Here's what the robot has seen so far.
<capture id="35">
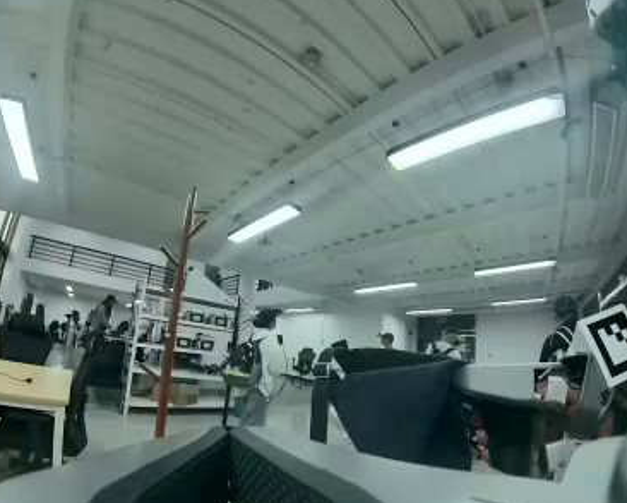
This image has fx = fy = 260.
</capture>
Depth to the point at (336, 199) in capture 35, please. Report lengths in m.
3.06
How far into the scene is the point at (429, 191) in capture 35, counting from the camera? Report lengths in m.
2.85
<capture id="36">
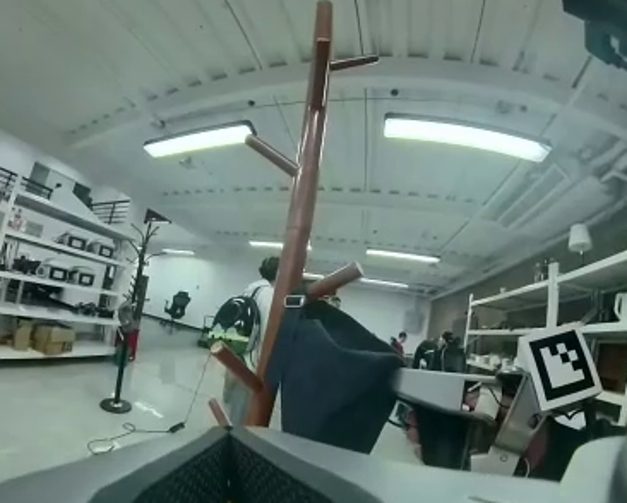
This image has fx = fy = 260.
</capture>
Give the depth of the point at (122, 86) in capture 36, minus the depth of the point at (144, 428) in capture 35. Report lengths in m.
-0.32
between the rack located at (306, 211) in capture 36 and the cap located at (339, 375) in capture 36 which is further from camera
rack
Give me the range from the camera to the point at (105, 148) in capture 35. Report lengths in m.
1.93
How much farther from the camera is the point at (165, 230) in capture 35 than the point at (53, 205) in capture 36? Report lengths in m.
1.88
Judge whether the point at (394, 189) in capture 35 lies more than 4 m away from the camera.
No.
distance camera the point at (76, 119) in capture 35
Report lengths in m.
1.54
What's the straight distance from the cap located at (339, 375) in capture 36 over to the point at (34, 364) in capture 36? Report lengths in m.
3.39
